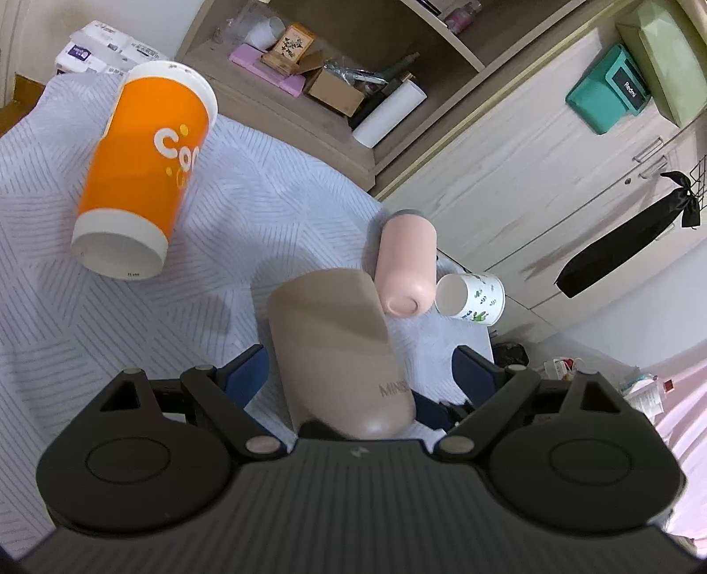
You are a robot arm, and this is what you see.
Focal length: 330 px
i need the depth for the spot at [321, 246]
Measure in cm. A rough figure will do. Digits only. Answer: 30
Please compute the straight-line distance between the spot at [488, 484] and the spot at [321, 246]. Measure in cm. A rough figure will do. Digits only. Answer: 26
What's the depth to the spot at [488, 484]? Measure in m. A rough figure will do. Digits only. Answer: 0.05
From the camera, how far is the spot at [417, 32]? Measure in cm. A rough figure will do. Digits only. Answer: 63
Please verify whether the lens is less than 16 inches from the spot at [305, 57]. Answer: no
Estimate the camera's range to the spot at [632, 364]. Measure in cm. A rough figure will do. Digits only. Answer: 92
